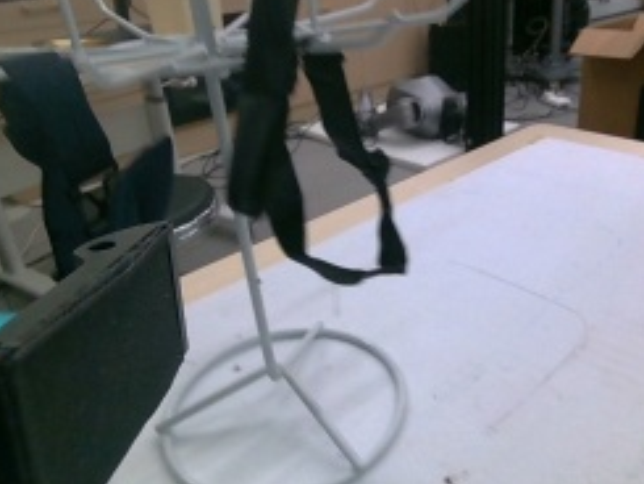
Guess how far the point at x=626, y=56 is from the lens.
Answer: 6.5 ft
distance from camera to the point at x=421, y=1?
Answer: 11.0 ft
What distance is the point at x=245, y=364 from the camera at?
Answer: 1.2 ft
In this picture, how far from the camera is the point at x=534, y=11?
Answer: 11.3 ft
Estimate how far from the lens the point at x=248, y=469 is.
Answer: 1.0 ft
